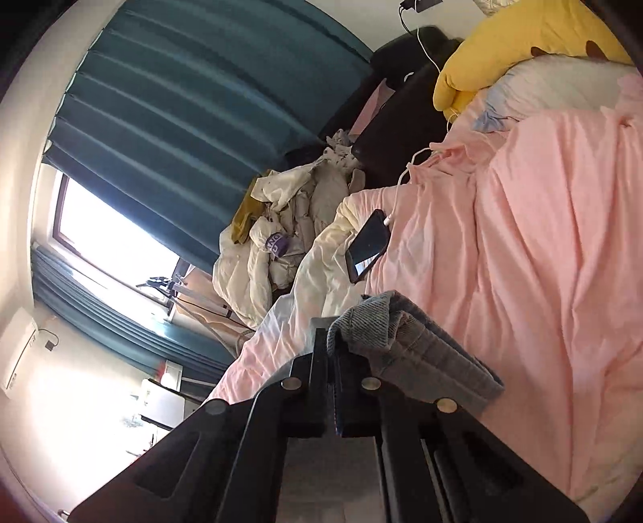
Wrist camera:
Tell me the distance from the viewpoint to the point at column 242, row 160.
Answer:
about 121.5 centimeters
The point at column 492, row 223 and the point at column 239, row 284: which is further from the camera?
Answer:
the point at column 239, row 284
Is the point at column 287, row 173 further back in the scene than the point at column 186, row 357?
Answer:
no
